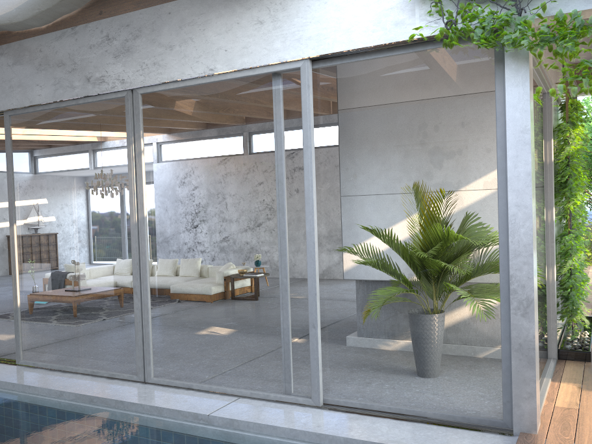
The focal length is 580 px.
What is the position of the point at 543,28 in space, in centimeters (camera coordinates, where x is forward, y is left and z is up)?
(340, -147, 114)

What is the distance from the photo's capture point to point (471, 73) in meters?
3.98

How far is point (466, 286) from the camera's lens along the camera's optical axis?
159 inches

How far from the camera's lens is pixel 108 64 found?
215 inches

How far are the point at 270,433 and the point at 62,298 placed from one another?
289cm

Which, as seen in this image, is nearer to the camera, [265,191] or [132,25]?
[265,191]

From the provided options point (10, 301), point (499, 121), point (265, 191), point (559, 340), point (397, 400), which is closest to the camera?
point (499, 121)

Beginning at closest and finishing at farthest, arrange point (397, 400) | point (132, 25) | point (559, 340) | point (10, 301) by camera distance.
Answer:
1. point (397, 400)
2. point (132, 25)
3. point (559, 340)
4. point (10, 301)

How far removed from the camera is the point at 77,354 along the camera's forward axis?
19.1 feet

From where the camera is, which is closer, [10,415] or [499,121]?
[499,121]

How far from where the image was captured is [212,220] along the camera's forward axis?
4975 mm

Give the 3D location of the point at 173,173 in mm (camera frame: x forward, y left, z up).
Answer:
(5165, 1094, 434)

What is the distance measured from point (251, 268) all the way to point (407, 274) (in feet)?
4.30

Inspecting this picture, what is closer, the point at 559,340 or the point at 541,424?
the point at 541,424

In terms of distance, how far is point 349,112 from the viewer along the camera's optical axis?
443cm

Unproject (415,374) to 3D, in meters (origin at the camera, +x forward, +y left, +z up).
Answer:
(4.24, -0.89, -1.13)

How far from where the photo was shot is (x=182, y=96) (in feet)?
16.7

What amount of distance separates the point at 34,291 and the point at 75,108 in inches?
77.8

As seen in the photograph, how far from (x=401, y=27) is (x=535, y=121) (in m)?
1.33

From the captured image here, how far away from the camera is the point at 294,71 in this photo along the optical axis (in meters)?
4.55

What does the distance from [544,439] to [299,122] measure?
9.27ft

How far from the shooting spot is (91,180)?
5.65m

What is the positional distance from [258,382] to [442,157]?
236cm
